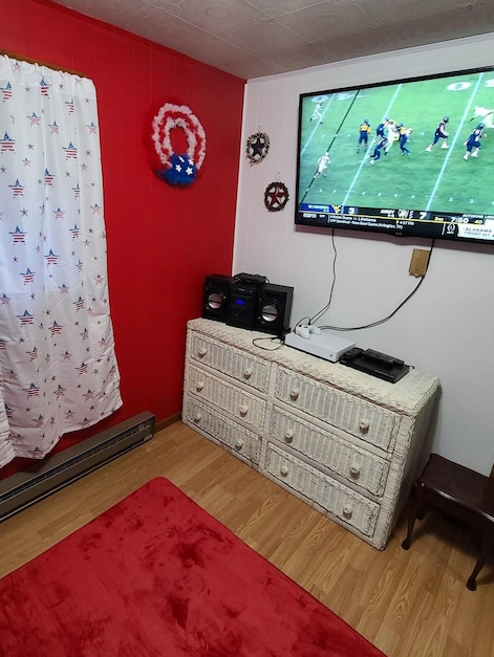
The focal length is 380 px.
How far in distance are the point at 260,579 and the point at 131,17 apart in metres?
2.56

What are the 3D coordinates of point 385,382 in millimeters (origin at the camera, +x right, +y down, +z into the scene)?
(667, 261, 1966)

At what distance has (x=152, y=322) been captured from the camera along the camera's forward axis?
238 centimetres

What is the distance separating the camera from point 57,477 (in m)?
1.99

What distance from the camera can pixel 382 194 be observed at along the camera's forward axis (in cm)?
201

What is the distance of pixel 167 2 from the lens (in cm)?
148

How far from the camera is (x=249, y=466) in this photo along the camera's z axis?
242 centimetres

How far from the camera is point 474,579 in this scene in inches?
71.2

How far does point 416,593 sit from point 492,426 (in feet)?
2.77

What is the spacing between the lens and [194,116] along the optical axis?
84.9 inches

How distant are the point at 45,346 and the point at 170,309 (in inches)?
34.4

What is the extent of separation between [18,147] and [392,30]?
5.63ft

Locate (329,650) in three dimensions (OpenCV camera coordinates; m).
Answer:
(0.30, 1.19, 1.52)

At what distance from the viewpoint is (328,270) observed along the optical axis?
2378mm

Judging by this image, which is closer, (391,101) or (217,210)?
(391,101)

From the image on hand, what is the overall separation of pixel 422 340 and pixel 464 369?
0.23 metres

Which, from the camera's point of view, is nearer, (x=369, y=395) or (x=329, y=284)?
(x=369, y=395)

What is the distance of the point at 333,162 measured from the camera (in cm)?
213

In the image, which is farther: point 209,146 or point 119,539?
point 209,146

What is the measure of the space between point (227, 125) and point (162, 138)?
603 mm

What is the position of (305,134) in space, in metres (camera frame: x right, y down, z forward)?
(0.33, -1.12, 2.18)
